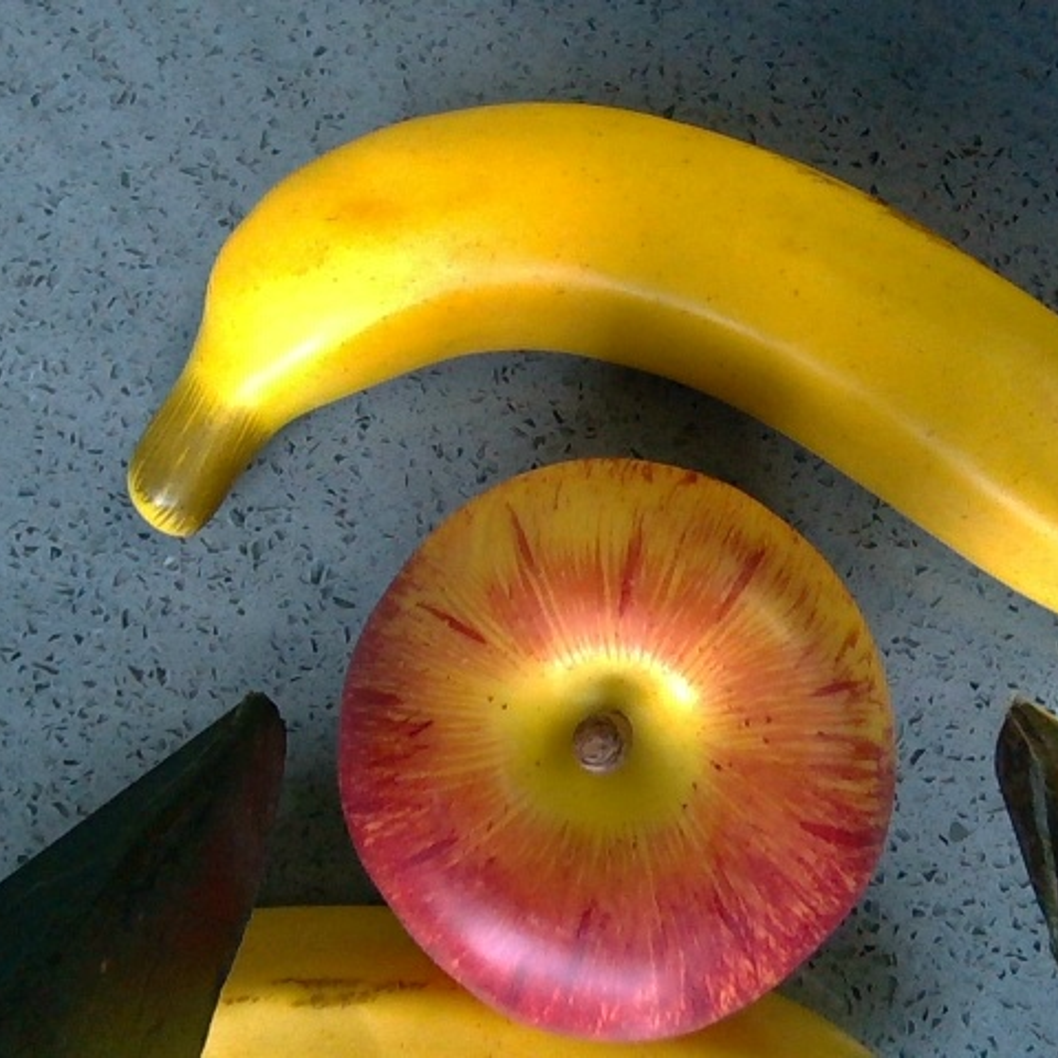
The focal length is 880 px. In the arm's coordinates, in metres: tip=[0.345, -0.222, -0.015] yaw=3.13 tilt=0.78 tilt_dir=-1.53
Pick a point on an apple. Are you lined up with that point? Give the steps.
Apple: at (620, 748)
Where the gripper would land, going straight down: (629, 727)
Offset right in the image ≈ -0.001 m
Offset up in the image ≈ -0.002 m
Image right, in the arm's axes = (cos(yaw), sin(yaw)) = (cos(3.13), sin(3.13)) = (-1.000, 0.012)
Image up, in the arm's axes = (-sin(yaw), cos(yaw)) = (-0.012, -1.000)
Move = offset right × image right + offset up × image up = -0.001 × (-1.000, 0.012) + (-0.002) × (-0.012, -1.000) = (0.001, 0.002) m
Target = tip + move = (0.345, -0.222) + (0.001, 0.002) = (0.346, -0.220) m
Distance to move = √(0.001² + 0.002²) = 0.002 m
Lined up (within 0.02 m)? 0.002 < 0.02, so yes
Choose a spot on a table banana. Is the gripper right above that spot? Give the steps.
Table banana: at (668, 247)
Where the gripper would land, going straight down: (629, 727)
Offset right in the image ≈ 0.008 m
Offset up in the image ≈ 0.075 m
Image right, in the arm's axes = (cos(yaw), sin(yaw)) = (cos(3.13), sin(3.13)) = (-1.000, 0.012)
Image up, in the arm's axes = (-sin(yaw), cos(yaw)) = (-0.012, -1.000)
Move = offset right × image right + offset up × image up = 0.008 × (-1.000, 0.012) + 0.075 × (-0.012, -1.000) = (-0.009, -0.075) m
Target = tip + move = (0.345, -0.222) + (-0.009, -0.075) = (0.336, -0.297) m
Distance to move = √((-0.009)² + (-0.075)²) = 0.076 m
Lined up (within 0.02 m)? 0.076 ≥ 0.02, so no
